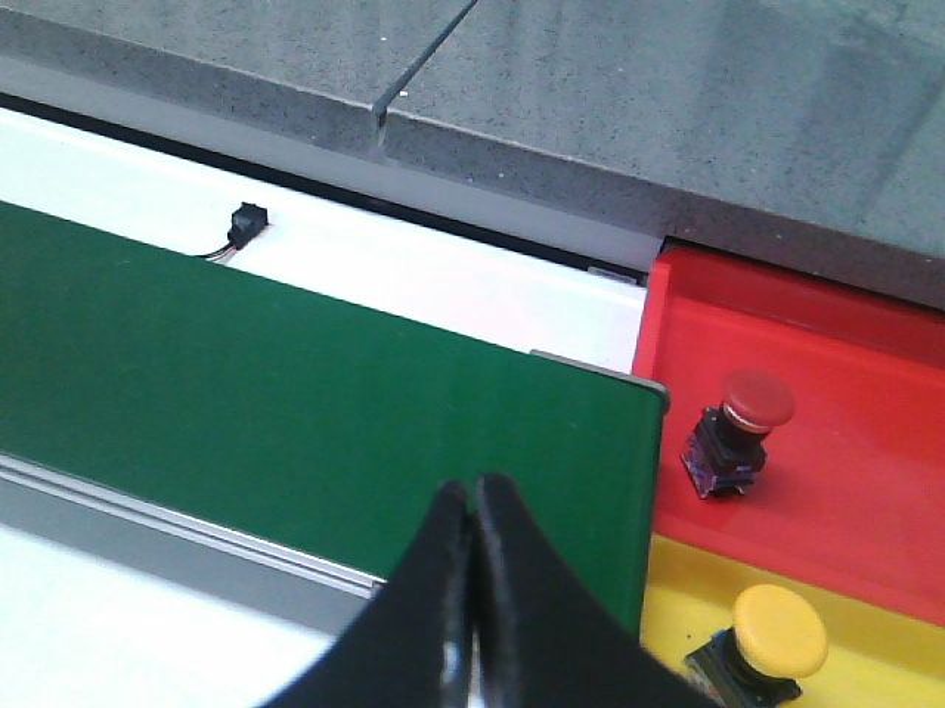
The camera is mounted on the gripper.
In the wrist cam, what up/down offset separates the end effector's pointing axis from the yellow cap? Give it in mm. down 144 mm
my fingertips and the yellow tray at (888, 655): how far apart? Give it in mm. about 350 mm
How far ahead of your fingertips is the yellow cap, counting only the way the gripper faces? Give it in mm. about 138 mm
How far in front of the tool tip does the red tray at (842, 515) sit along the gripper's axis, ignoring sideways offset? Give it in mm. about 270 mm
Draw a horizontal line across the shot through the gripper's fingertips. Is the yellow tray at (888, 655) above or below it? below
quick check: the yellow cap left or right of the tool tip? right
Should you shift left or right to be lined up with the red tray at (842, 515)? right
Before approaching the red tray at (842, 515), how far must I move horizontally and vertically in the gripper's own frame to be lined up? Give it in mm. right 215 mm and down 178 mm
